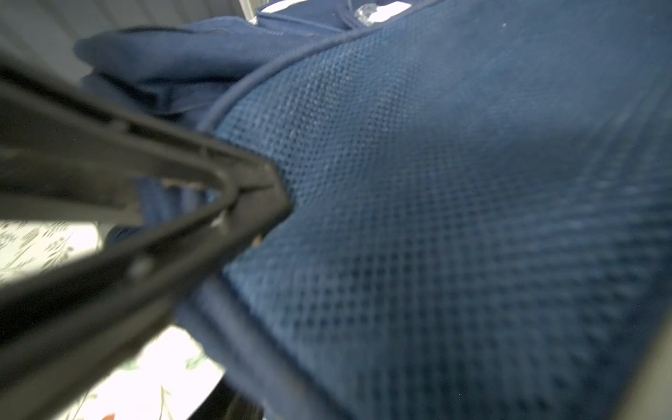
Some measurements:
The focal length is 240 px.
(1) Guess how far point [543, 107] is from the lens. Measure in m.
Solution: Roughly 0.063 meters
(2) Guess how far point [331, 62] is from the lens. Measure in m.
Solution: Roughly 0.070 meters
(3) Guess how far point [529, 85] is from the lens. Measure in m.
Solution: Roughly 0.069 meters
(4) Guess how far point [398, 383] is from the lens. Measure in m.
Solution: Roughly 0.046 meters
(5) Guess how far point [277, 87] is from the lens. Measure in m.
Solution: Roughly 0.064 meters
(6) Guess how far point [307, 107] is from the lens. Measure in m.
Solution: Roughly 0.067 meters
